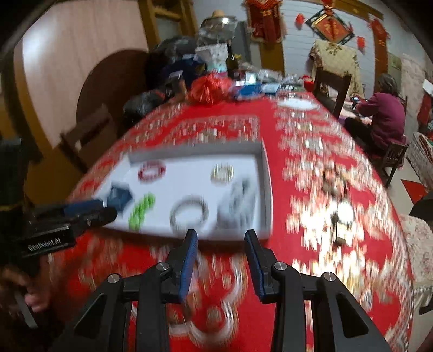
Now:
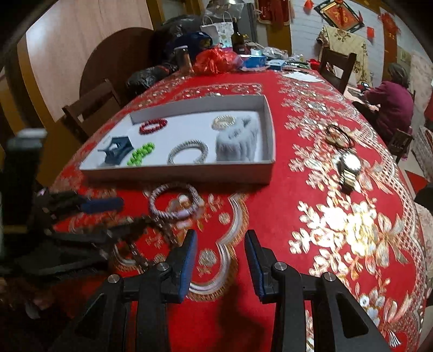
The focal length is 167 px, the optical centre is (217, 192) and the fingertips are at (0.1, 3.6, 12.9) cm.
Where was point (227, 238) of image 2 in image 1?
[230, 298]
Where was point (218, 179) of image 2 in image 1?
[219, 241]
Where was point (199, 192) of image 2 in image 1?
[202, 252]
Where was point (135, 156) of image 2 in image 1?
[137, 211]
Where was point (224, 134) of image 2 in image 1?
[225, 205]
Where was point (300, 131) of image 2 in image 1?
[297, 182]
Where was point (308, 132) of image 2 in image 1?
[304, 183]
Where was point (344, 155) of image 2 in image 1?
[339, 206]
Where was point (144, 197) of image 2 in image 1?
[151, 256]
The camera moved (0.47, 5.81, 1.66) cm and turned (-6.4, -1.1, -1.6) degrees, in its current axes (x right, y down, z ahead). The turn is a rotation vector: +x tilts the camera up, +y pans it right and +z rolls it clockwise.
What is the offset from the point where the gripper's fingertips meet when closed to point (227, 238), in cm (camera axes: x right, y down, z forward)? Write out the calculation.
Match in image 1: (230, 298)
Lens distortion: too large to triangulate
Depth ≈ 15.4 cm
Right of the camera = (x - centre x) · depth / focal length = (227 - 217) · 15.4 / 167 = 0.9 cm
Down from the camera = (y - centre y) · depth / focal length = (238 - 192) · 15.4 / 167 = 4.2 cm
Offset = (right, down, depth) - fingertips = (0.9, 4.2, 15.4) - (0.1, 3.6, 12.9) = (0.8, 0.6, 2.5) cm
Between the fingers? no
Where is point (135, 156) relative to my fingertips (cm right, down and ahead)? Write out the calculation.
Match in image 1: (137, 211)
Lens distortion: too large to triangulate
Depth ≈ 25.4 cm
Right of the camera ≈ -13.7 cm
Down from the camera ≈ -6.0 cm
Offset = (right, down, depth) - fingertips = (-13.7, -6.0, 25.4) - (0.1, 3.6, 12.9) = (-13.8, -9.6, 12.5) cm
Between the fingers? no
